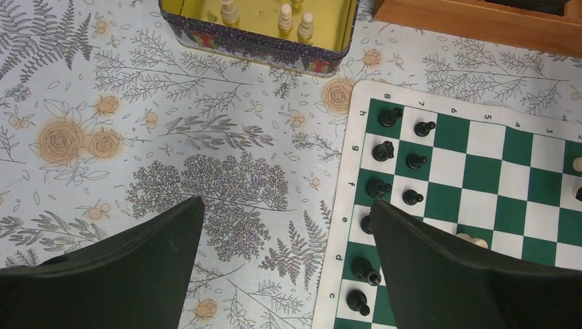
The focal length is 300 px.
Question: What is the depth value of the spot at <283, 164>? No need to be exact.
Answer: 294 millimetres

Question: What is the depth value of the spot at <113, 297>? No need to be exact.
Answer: 73 millimetres

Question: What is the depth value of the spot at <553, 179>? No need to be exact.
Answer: 312 millimetres

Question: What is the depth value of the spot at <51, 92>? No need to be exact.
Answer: 285 millimetres

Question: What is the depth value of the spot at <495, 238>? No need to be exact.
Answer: 301 millimetres

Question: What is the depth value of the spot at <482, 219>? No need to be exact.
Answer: 302 millimetres

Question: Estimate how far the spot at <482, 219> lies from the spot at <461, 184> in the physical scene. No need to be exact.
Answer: 42 millimetres

